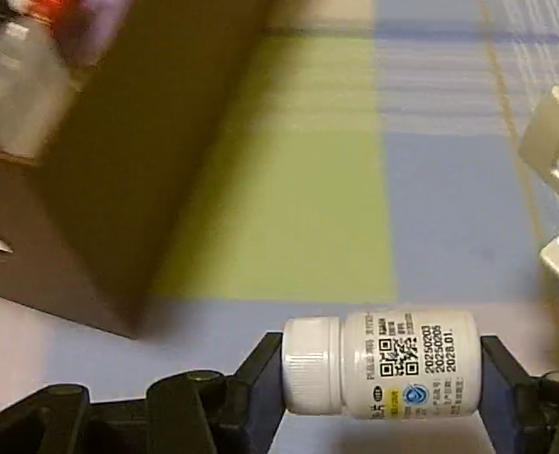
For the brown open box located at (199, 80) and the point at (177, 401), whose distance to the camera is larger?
brown open box located at (199, 80)
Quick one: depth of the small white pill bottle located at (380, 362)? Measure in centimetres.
13.4
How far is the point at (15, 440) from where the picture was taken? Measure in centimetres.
8.5
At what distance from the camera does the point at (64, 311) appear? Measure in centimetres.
25.2
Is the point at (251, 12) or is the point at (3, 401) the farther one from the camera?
point at (251, 12)
